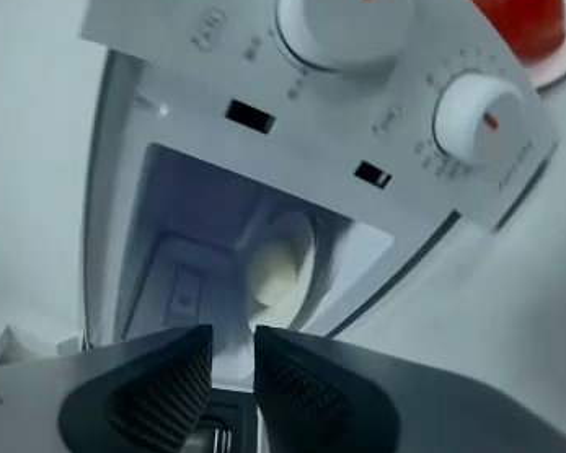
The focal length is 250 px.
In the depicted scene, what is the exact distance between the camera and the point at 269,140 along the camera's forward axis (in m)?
0.12

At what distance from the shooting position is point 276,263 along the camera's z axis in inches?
10.79

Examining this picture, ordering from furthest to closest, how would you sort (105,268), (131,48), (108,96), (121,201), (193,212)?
(193,212) → (105,268) → (121,201) → (108,96) → (131,48)

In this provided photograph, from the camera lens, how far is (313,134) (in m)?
0.12

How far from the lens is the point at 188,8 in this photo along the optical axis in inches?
2.36

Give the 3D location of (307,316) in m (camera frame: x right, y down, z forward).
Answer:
(0.026, 0.091, 0.245)

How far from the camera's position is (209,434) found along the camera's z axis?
27.2cm

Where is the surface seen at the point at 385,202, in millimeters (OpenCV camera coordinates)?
(66, -14, 155)

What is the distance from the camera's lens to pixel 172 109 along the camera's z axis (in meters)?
0.10

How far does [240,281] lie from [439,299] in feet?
1.10

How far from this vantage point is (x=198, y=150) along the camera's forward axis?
0.390ft

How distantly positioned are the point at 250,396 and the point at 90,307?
246 millimetres

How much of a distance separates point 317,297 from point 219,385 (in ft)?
0.64

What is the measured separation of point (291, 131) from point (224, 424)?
0.36m

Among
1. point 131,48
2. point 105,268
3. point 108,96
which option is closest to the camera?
point 131,48

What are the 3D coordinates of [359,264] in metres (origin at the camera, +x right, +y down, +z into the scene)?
(0.065, 0.033, 0.209)

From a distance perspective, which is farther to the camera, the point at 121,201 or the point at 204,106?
the point at 121,201

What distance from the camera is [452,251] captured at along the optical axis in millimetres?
190

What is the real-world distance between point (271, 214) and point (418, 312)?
270 millimetres

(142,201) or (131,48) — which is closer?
(131,48)

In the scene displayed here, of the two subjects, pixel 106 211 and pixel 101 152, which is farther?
pixel 106 211

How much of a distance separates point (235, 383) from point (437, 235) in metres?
0.31

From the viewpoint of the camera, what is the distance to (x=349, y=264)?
0.723ft
